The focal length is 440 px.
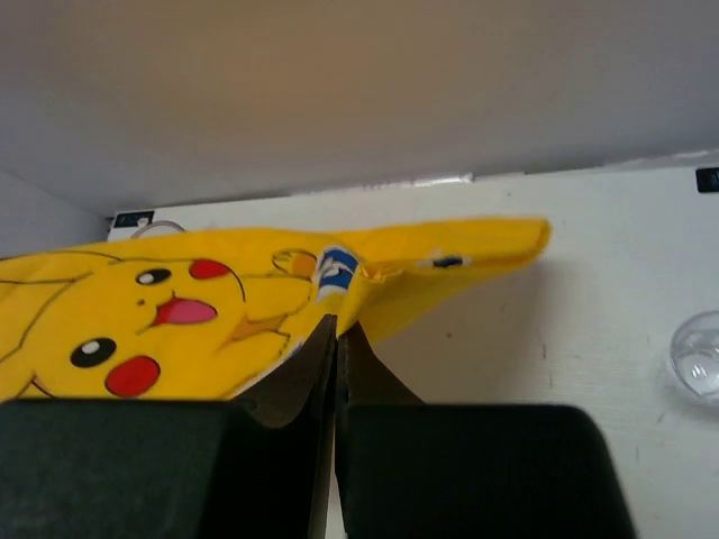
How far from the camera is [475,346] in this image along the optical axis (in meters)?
0.535

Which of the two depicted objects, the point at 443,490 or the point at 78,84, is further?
the point at 78,84

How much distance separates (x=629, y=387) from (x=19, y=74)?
799 millimetres

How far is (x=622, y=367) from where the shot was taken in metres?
0.468

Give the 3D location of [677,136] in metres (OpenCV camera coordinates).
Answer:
(0.369, -0.162, 0.504)

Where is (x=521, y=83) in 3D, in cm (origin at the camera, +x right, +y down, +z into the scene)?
(17.0, -20.2, 45.8)

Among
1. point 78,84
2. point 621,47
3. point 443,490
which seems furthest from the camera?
point 78,84

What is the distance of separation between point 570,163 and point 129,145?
0.632 metres

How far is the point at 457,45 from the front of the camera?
0.422 meters

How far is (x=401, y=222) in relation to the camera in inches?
24.92

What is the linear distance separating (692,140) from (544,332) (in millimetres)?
283

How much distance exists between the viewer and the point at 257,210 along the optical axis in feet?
2.465

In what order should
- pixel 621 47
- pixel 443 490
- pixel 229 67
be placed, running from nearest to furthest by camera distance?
pixel 443 490 → pixel 621 47 → pixel 229 67

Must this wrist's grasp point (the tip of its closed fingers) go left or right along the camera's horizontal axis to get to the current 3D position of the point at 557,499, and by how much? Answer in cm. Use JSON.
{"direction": "right", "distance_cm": 2.0}

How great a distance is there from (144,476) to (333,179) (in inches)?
26.56

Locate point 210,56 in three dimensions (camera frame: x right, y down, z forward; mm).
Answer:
(-162, -238, 473)

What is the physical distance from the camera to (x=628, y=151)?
1.760ft

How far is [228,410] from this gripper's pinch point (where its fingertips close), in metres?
0.115

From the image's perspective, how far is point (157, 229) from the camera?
0.837 meters

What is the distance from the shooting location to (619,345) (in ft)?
1.564

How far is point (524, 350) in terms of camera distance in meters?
0.512

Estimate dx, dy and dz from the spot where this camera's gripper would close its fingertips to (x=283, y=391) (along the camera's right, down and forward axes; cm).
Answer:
(-0.8, 0.5, -6.7)

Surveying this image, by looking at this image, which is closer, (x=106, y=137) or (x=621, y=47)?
(x=621, y=47)

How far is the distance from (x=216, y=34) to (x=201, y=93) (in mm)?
103

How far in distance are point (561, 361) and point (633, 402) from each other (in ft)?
0.259

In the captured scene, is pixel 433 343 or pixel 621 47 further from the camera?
pixel 433 343

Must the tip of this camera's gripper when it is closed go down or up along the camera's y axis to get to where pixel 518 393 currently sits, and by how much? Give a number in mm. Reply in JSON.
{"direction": "down", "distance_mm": 117}
